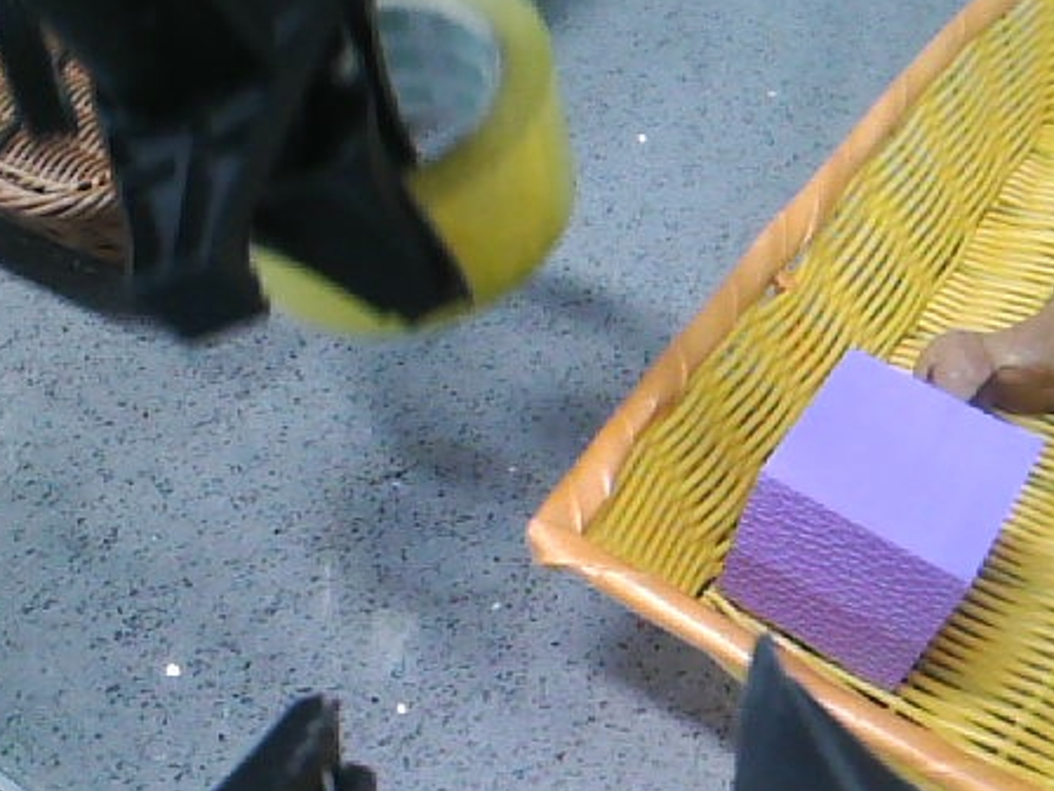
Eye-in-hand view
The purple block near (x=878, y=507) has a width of 5.8 centimetres.
